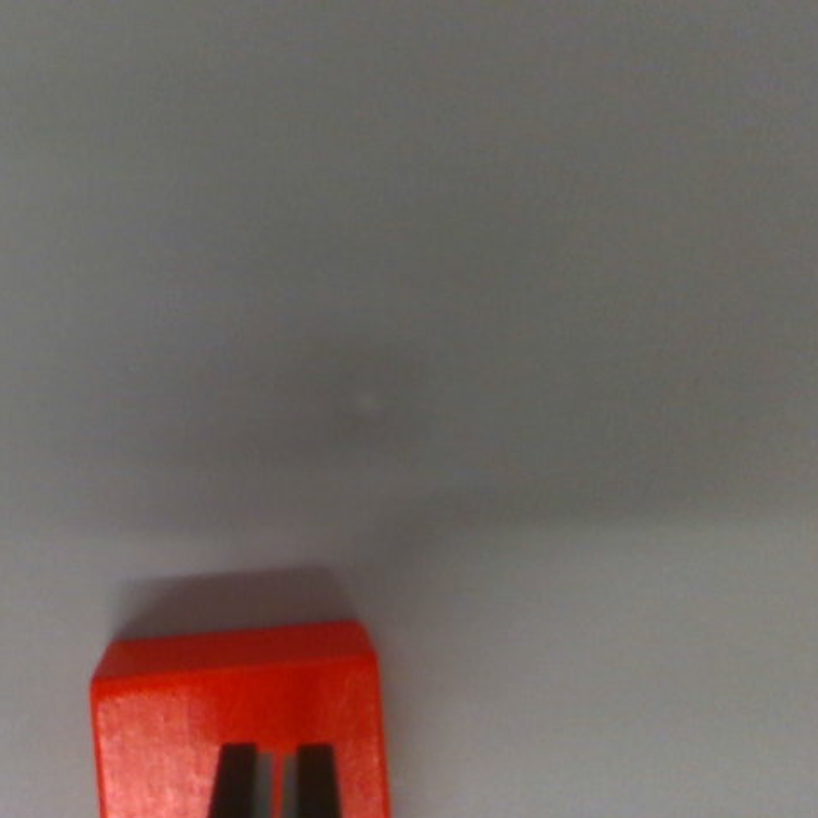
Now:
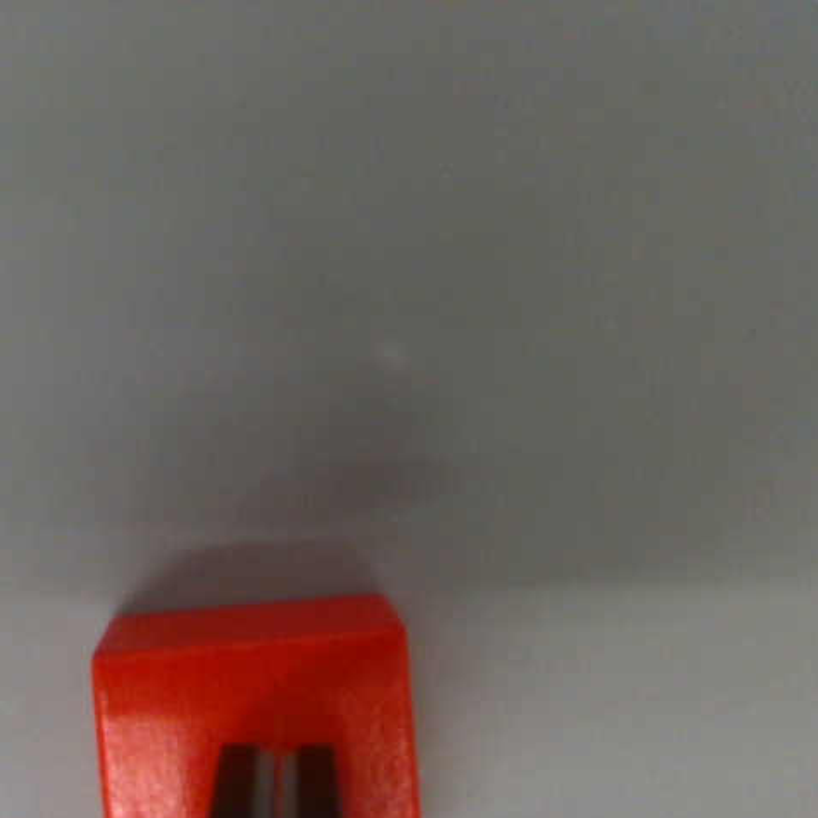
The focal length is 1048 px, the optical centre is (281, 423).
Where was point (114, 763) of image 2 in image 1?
[111, 779]
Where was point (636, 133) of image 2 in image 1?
[591, 196]
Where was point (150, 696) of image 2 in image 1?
[144, 717]
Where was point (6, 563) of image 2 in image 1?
[10, 592]
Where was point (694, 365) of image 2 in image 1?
[646, 409]
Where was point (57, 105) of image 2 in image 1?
[59, 171]
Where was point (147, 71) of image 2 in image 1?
[141, 140]
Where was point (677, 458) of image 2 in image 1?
[630, 494]
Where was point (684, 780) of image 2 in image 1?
[637, 791]
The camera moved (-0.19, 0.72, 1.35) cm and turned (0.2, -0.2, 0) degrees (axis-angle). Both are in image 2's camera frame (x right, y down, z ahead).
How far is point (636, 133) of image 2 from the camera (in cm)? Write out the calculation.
In image 1: (591, 196)
Lens distortion: small
Without the rotation = (591, 196) rotated by (-0.2, 0.2, 0) degrees = (595, 200)
Disparity in y = 200 - 133 = 67 px
Pixels from centre = 200 - 423 = -223 px
Depth = (focal length · move down - pixels from centre · move ahead) / disparity = (1048 · 0.72 - (-223) · 1.35) / 67 = (754.56 - (-301.05)) / 67 = 1055.61 / 67 = 15.8 cm
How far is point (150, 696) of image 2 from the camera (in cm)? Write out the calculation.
In image 1: (144, 717)
Lens distortion: small
Without the rotation = (144, 717) rotated by (-0.2, 0.2, 0) degrees = (148, 721)
Disparity in y = 721 - 696 = 25 px
Pixels from centre = 721 - 423 = 298 px
Depth = (focal length · move down - pixels from centre · move ahead) / disparity = (1048 · 0.72 - 298 · 1.35) / 25 = (754.56 - 402.3) / 25 = 352.26 / 25 = 14.1 cm
